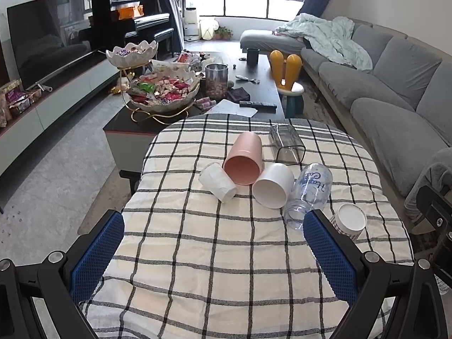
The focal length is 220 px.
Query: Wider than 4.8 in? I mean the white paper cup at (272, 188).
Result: No.
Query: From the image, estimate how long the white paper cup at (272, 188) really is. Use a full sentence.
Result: Measured along its longest side, the white paper cup at (272, 188) is about 3.4 in.
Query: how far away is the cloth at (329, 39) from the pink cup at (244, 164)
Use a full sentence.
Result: The distance from the pink cup at (244, 164) to the cloth at (329, 39) is 89.2 in.
